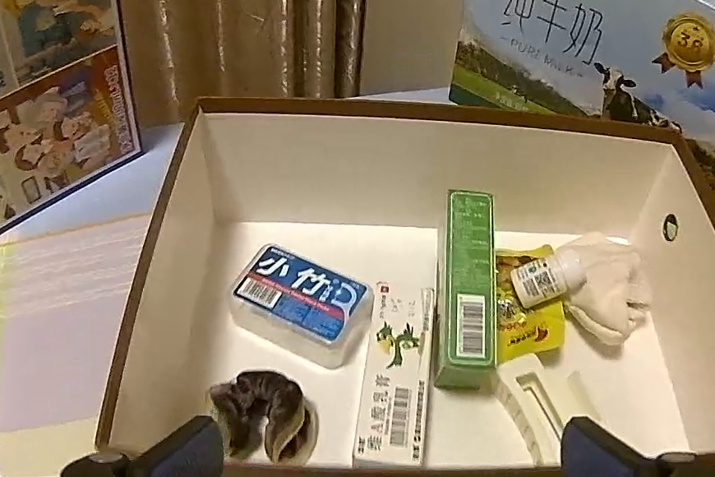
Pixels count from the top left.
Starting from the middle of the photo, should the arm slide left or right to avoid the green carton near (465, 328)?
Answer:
left
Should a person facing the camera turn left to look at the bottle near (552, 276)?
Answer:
yes
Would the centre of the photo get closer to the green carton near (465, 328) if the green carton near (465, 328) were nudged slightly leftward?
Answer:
yes
